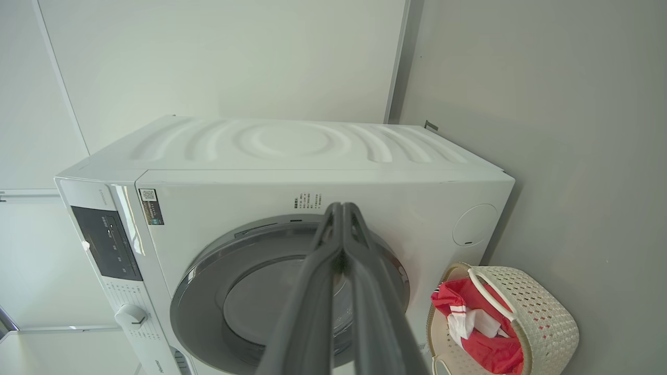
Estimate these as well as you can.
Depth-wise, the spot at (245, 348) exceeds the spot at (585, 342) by 18 cm.
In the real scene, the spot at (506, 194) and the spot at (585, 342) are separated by 27 cm, point to point.
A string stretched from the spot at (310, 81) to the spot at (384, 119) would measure 32 cm.
